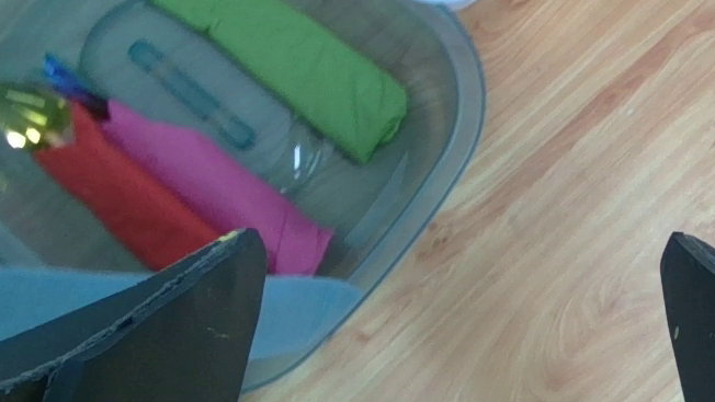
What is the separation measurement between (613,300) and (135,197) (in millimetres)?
288

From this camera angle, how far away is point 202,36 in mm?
483

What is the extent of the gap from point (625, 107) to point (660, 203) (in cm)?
6.5

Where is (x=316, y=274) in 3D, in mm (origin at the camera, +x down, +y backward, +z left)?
(43, -436, 23)

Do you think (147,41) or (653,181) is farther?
(147,41)

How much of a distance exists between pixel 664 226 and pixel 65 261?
1.206 feet

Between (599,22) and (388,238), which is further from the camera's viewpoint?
(599,22)

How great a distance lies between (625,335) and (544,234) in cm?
7.7

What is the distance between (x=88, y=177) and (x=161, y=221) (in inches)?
2.31

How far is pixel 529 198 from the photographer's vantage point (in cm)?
43.4

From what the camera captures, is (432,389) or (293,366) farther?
(432,389)

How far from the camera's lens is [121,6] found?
1.646ft

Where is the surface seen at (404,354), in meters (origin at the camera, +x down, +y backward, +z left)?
(0.091, -0.429, -0.029)

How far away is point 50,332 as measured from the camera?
3.90 inches

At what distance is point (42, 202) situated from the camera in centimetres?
47.7

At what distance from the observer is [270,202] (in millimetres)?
434

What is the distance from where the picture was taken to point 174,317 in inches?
4.31

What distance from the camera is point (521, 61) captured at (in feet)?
1.483

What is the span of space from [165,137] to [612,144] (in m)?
0.273

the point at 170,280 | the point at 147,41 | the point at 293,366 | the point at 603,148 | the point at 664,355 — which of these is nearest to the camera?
the point at 170,280

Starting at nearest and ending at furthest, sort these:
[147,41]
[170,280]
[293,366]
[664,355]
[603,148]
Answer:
1. [170,280]
2. [293,366]
3. [664,355]
4. [603,148]
5. [147,41]

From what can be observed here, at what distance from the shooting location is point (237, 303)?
13.8cm

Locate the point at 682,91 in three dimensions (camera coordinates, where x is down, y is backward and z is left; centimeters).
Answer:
(-7.0, -43.0, -20.8)
